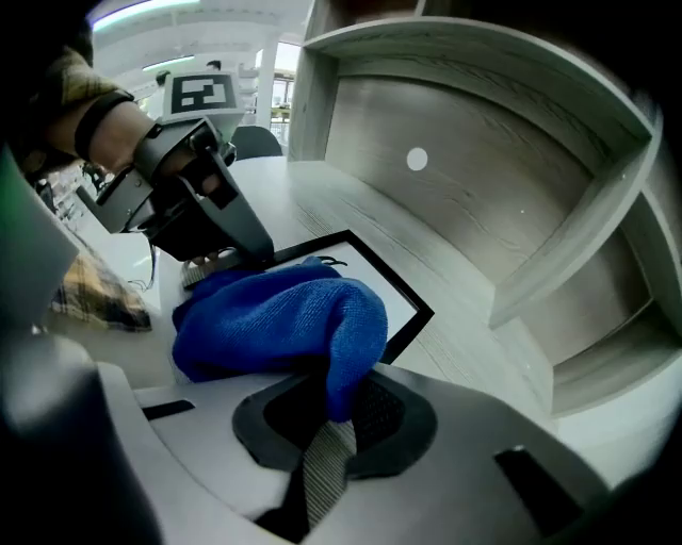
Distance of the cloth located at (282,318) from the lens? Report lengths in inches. 3.5 inches
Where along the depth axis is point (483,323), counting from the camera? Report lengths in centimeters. 18.9 centimeters
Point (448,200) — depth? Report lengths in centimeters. 27.5 centimeters
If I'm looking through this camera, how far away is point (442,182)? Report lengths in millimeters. 267 millimeters
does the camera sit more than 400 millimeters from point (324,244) No
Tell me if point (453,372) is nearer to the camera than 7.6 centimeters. No
